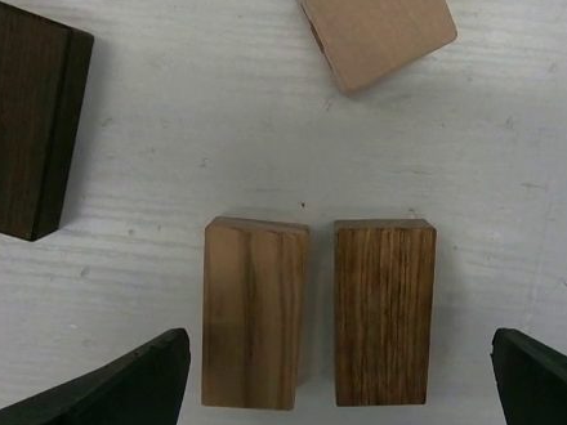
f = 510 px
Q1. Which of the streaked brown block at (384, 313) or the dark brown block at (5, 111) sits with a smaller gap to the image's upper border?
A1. the dark brown block

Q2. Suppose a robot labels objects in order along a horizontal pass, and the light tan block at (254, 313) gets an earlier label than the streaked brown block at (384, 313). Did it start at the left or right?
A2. left

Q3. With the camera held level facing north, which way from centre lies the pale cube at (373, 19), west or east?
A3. east

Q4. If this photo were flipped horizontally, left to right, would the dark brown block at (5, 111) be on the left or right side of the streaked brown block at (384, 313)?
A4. right

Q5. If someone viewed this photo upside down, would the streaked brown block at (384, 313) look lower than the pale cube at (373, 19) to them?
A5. no

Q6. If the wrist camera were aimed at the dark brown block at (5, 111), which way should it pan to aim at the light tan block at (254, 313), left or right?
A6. right

